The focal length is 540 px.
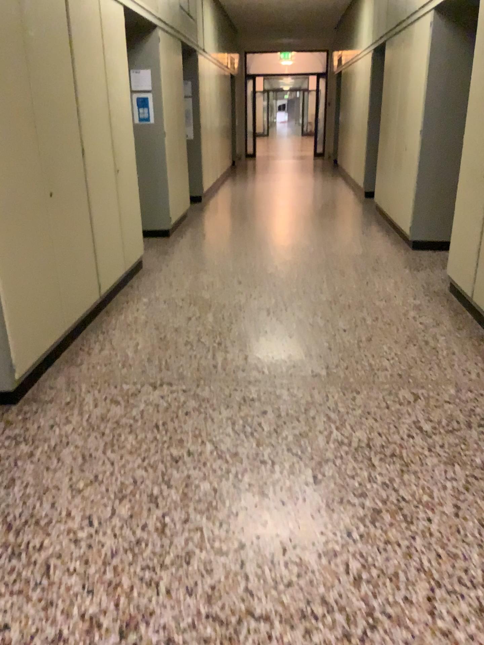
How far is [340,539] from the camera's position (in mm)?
1872

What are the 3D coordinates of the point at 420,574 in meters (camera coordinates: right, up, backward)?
(0.57, -0.82, -1.72)

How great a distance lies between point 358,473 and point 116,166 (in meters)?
3.01

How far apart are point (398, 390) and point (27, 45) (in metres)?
2.58

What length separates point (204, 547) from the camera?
185cm

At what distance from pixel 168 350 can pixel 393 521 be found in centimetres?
184

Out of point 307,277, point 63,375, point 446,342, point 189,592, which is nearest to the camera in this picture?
point 189,592

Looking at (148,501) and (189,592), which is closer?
(189,592)

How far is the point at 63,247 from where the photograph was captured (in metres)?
3.16

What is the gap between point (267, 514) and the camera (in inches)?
78.7

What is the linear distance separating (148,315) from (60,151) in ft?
4.35

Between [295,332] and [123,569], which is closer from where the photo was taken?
[123,569]

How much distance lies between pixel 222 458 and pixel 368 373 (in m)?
1.13

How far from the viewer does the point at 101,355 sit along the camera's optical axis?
3314mm

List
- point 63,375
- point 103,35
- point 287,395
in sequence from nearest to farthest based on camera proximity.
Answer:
point 287,395, point 63,375, point 103,35

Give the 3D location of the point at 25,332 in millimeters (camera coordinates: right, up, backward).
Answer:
(-1082, -86, -2711)

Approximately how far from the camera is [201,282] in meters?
4.68

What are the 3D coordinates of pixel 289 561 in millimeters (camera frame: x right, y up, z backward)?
(162, -814, -1784)

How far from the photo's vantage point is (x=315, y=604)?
163 cm

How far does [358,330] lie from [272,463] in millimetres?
1606

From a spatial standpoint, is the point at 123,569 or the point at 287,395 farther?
the point at 287,395

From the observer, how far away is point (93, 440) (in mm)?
2453

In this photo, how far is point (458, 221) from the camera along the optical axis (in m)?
3.88
